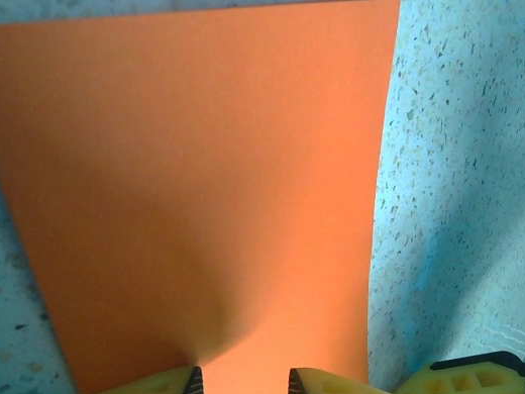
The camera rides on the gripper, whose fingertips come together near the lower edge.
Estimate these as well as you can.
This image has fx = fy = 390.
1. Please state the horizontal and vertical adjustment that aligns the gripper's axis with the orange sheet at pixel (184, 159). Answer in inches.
Left: 0.5 inches, then up: 2.1 inches.
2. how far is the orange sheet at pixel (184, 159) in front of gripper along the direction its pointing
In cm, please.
0.8 centimeters.
